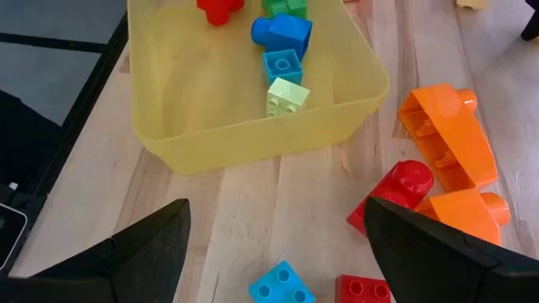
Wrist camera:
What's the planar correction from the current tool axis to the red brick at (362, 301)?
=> To center the red brick at (362, 301) on the tool axis, the gripper moves 0.057 m to the right and 0.093 m down.
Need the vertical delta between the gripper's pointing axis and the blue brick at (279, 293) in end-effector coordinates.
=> According to the wrist camera, the blue brick at (279, 293) sits relative to the claw's center line at 0.088 m down.
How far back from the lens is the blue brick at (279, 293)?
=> Along the camera's viewing axis, the blue brick at (279, 293) is 0.190 m out.
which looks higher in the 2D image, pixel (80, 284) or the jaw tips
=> In the 2D image, the jaw tips appear higher than pixel (80, 284).
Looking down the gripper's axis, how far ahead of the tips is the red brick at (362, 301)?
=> Counting only the direction the gripper points, the red brick at (362, 301) is ahead of the jaw tips by 0.050 m.
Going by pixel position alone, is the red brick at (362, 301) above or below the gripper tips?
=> In the shot, the red brick at (362, 301) is below the gripper tips.
